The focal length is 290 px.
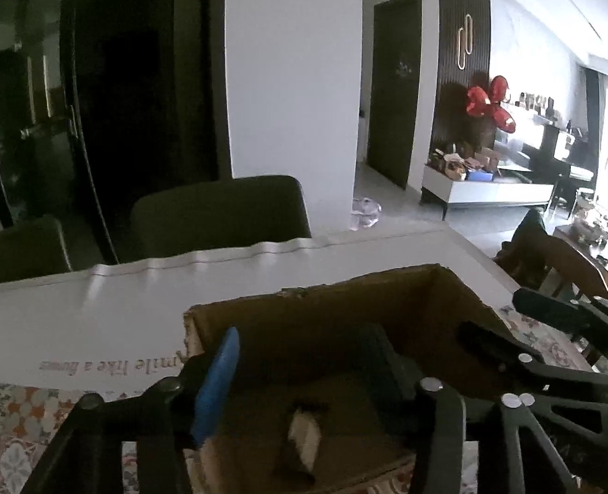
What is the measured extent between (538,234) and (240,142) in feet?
3.723

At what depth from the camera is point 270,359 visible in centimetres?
25.4

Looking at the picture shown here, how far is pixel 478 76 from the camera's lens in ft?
6.325

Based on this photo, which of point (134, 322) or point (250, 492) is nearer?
point (250, 492)

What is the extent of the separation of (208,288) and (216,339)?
245 millimetres

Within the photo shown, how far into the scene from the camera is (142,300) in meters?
0.414

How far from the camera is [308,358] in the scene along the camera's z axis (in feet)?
0.885

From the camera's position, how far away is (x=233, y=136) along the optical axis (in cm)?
113.3

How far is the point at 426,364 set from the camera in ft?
0.876

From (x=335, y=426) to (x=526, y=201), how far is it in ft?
10.975

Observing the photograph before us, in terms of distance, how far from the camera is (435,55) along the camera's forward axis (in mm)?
1848

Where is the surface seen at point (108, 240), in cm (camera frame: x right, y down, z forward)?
(-107.7, -4.3, 130.7)

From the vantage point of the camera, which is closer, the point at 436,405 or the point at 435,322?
the point at 436,405

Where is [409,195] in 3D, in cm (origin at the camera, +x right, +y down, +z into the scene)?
(105.9, -52.4, 271.5)

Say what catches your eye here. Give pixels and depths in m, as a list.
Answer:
- white cloth strip [71, 313]: 0.370 m
- open brown cardboard box [466, 295]: 0.223 m

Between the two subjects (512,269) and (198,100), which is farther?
(198,100)

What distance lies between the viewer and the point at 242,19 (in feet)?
2.818

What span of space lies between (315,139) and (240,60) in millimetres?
497
